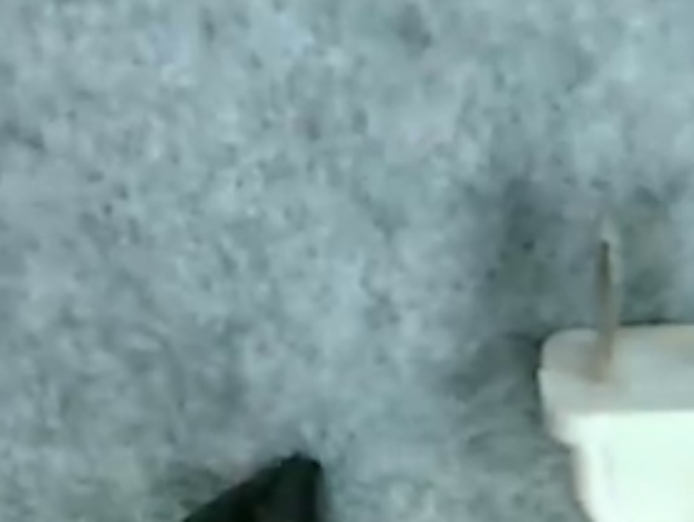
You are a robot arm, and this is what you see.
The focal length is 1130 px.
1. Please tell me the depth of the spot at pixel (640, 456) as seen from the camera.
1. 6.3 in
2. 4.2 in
2
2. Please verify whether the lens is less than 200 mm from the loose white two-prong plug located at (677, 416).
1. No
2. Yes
2
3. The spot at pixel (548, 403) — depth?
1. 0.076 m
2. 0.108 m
2
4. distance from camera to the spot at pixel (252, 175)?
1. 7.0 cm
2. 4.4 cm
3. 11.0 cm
3
